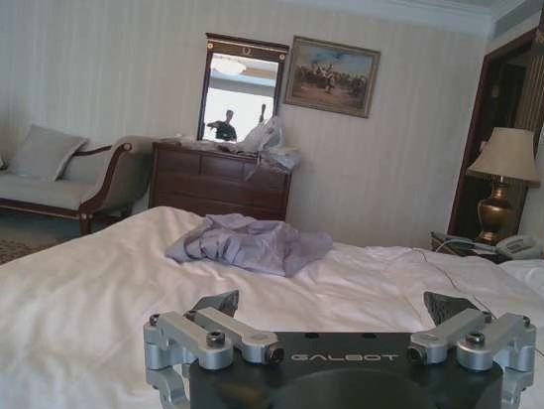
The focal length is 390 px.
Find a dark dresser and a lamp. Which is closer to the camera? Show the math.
Dark dresser: at (219, 179), depth ~ 321.4 cm
Lamp: at (504, 181), depth ~ 238.6 cm
Comparison: 238.6 < 321.4
Closer: lamp
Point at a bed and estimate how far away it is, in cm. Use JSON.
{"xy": [80, 297], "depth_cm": 80.7}
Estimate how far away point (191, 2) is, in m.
3.453
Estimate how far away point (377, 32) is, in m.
3.495
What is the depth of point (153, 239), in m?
1.328
